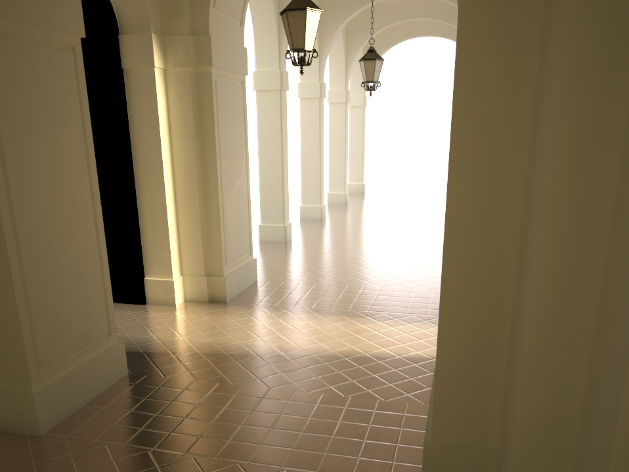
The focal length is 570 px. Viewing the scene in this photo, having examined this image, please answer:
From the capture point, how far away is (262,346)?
742cm

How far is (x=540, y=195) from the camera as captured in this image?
297 cm

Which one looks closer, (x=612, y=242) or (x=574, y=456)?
(x=612, y=242)

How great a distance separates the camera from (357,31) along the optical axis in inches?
820

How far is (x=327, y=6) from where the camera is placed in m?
17.2

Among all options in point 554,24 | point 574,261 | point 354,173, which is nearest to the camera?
point 574,261

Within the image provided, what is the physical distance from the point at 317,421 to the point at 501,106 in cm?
326

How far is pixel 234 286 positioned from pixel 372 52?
208 inches

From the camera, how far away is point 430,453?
421cm

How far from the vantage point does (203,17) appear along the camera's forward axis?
8.77 meters

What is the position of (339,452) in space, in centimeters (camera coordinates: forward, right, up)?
(483, 22, -189)

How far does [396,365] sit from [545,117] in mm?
4282

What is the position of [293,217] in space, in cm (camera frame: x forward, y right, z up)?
(1879, -67, 57)

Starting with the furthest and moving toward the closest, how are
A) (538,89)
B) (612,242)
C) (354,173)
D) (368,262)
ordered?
(354,173) → (368,262) → (538,89) → (612,242)

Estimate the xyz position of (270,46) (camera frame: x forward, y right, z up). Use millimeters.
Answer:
(13820, -1011, 4245)

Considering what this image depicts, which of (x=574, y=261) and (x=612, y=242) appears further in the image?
(x=574, y=261)

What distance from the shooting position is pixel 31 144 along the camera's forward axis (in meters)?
5.21

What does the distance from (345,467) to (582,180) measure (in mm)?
3017

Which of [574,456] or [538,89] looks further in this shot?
[538,89]

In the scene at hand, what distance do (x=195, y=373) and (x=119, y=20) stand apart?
525 centimetres

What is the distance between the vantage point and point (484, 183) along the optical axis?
385 cm

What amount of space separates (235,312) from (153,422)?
354 centimetres

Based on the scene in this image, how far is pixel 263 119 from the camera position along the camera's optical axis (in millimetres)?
14182
